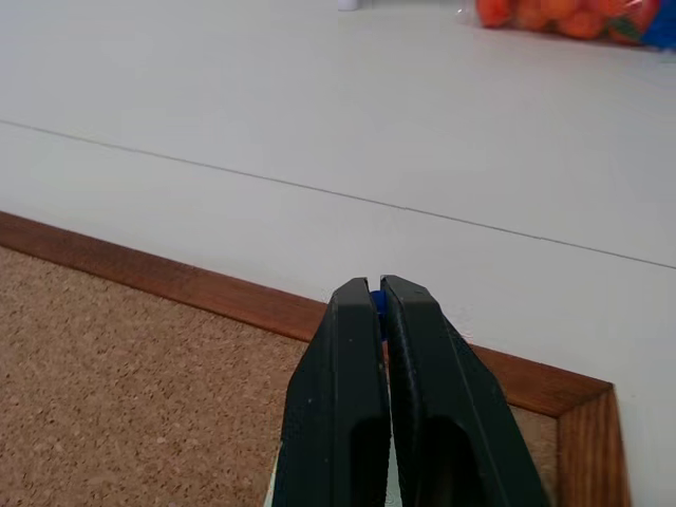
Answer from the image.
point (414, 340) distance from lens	7.3cm
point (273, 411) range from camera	13.2cm
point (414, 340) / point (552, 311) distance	12.7cm
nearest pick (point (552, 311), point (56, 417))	point (56, 417)
